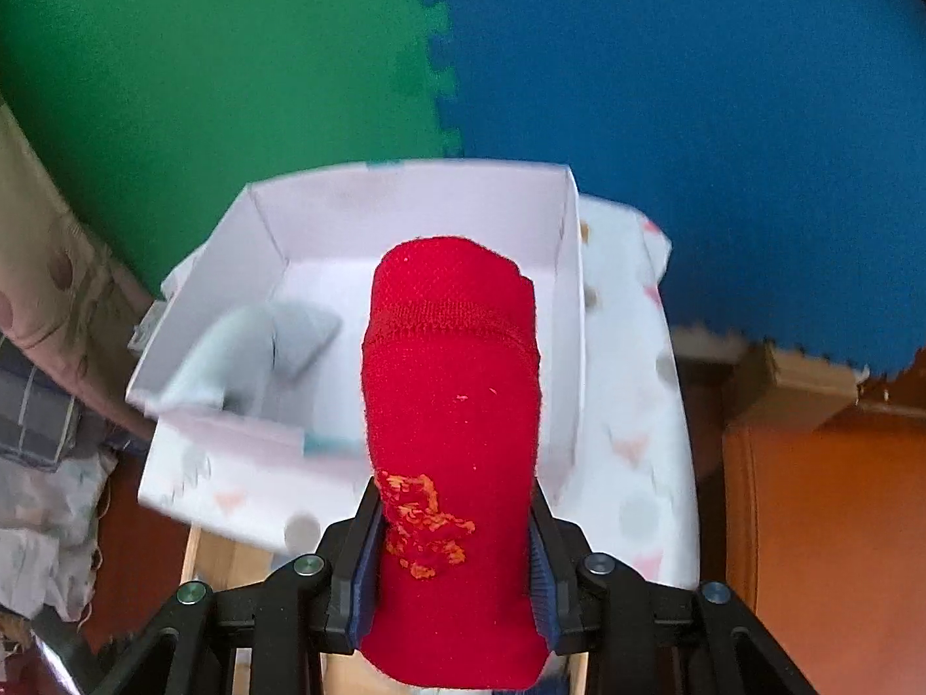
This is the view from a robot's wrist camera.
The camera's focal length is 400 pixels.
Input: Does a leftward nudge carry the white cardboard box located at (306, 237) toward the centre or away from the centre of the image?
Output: Away from the centre
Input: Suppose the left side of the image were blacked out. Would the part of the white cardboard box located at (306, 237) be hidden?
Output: Yes
